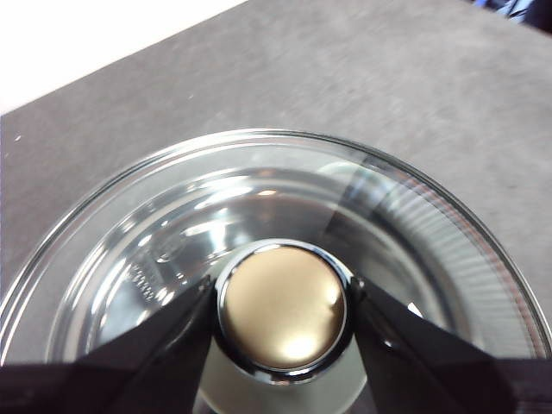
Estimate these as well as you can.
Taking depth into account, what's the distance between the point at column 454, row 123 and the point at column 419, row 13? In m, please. Approximately 0.288m.
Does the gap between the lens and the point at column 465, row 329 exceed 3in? Yes.
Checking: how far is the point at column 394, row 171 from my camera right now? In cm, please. Maybe 20.9cm.
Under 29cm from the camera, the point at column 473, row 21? No.
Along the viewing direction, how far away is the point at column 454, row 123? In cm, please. About 53.2cm from the camera.
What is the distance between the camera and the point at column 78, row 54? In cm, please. 54.5cm from the camera.
